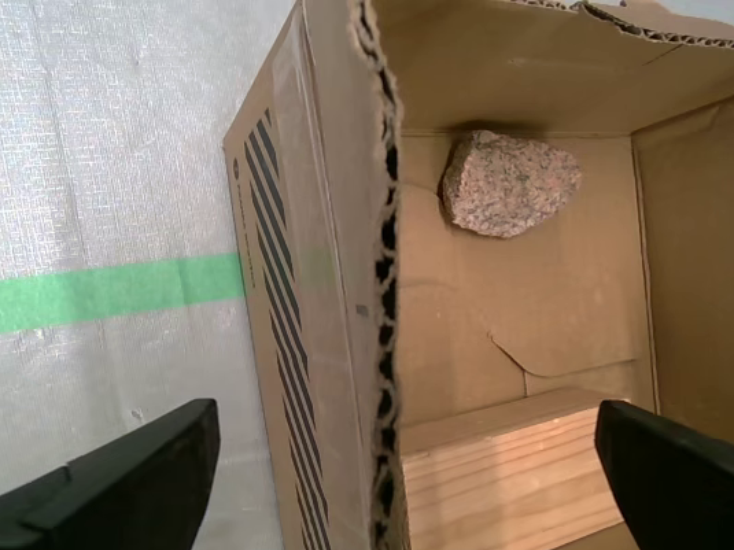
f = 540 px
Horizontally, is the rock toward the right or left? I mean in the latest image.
right

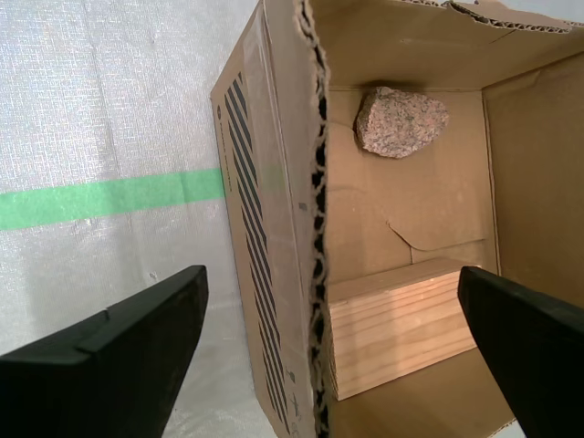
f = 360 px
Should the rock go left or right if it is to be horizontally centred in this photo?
left

